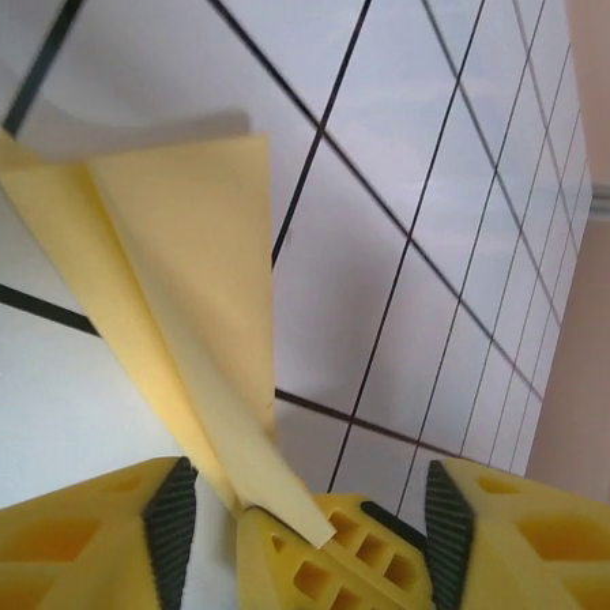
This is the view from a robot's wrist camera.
The along-axis distance from the fingertips to the thin yellow paper sheet at pixel (x=161, y=255) works out to 7 centimeters.
With the gripper as reference, the thin yellow paper sheet at pixel (x=161, y=255) sits to the left.
In the gripper's camera frame, the direction toward the thin yellow paper sheet at pixel (x=161, y=255) is up.
